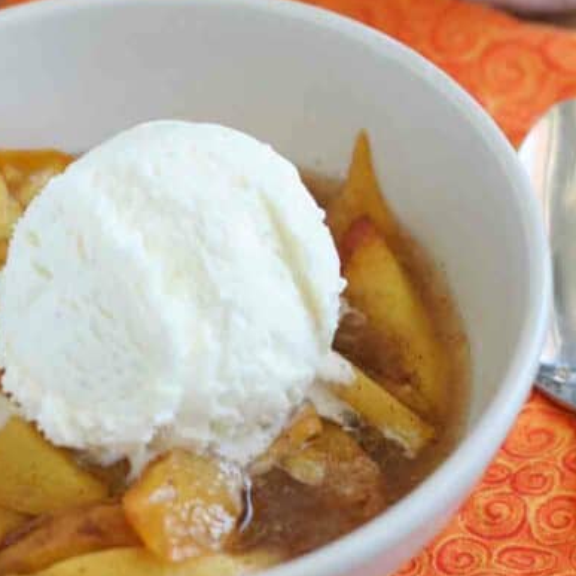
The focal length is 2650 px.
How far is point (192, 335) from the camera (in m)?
0.476
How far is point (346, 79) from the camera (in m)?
0.535
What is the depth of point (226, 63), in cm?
54.9
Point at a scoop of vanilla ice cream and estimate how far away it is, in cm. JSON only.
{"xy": [167, 296], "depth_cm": 47.6}
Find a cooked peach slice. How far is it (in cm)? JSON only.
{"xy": [139, 572], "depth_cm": 45.0}
